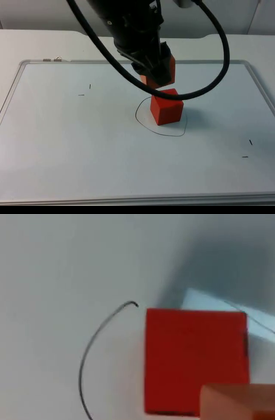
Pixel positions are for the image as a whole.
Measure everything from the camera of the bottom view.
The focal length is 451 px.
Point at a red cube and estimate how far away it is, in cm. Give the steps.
Position in the image: (195, 360)
Opposite edges: (145, 361), (249, 364)
Span in the image = √((249 − 145)² + (364 − 361)²) = 104 px
Real span ≈ 4.9 cm
Distance = focal length × real span ÷ span in the image = 451 × 4.9 ÷ 104 = 21.2 cm
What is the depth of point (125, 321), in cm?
27.4
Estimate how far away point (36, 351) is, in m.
0.273
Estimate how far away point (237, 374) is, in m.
0.209
